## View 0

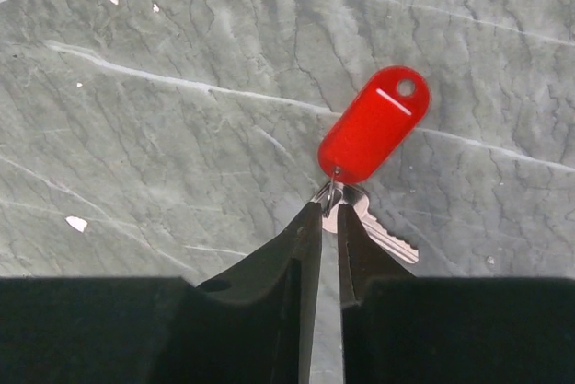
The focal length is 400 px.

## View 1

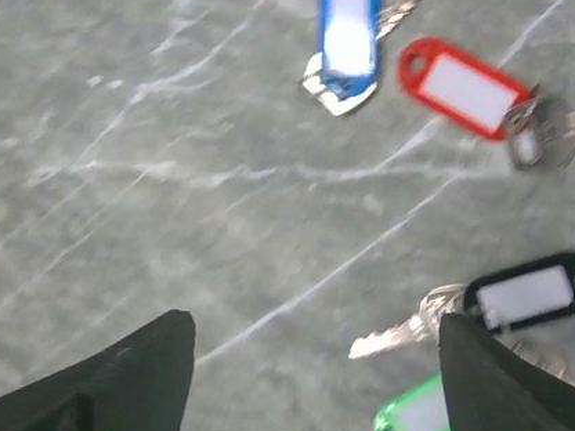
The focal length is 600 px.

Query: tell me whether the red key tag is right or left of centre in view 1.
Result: Right
